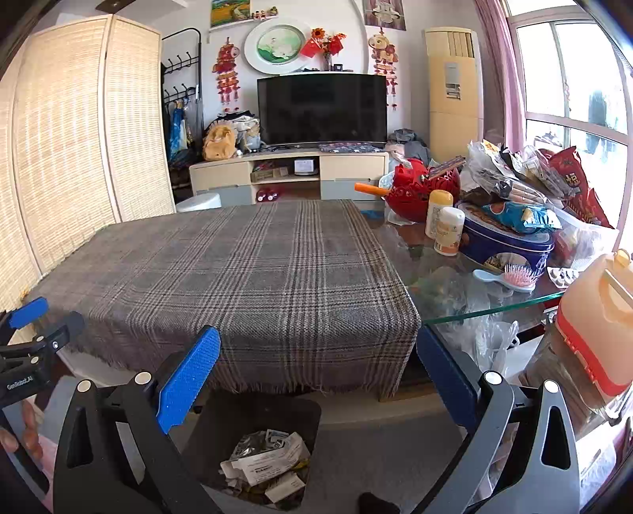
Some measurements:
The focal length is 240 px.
Query: Please report how much more distance separates the camera from pixel (423, 147) than from the bin at (205, 426). No need to be exact.
Result: Roughly 1.41 m farther from the camera.
Query: Distance from camera: which is greater, pixel (438, 434) or pixel (330, 340)?
Result: Pixel (438, 434) is farther.
Query: Assess if the trash at (269, 463) is at a larger distance from the camera than pixel (403, 423).
Result: no
